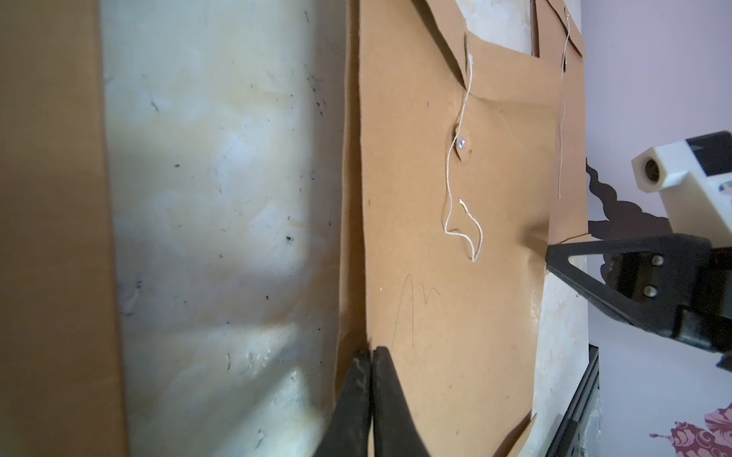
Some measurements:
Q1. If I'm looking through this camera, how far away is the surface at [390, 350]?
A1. 11.6cm.

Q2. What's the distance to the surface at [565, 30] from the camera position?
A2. 35.0cm.

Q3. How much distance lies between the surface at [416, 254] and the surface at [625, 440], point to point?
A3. 68.8cm.

